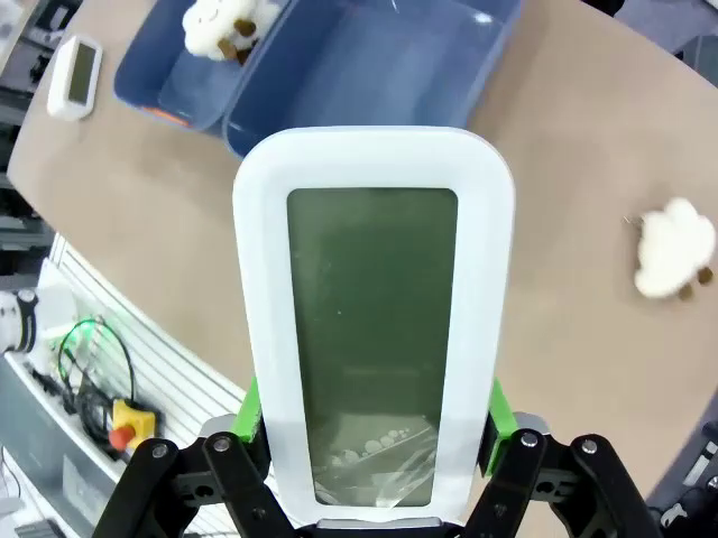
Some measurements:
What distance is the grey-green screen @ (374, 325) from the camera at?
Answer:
About 10 centimeters from the camera.
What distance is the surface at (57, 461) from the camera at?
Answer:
About 69 centimeters from the camera.
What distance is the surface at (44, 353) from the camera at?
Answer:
About 64 centimeters from the camera.
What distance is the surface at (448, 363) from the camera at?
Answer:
About 10 centimeters from the camera.
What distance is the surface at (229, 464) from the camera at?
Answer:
About 9 centimeters from the camera.
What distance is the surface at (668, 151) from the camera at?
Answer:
About 33 centimeters from the camera.
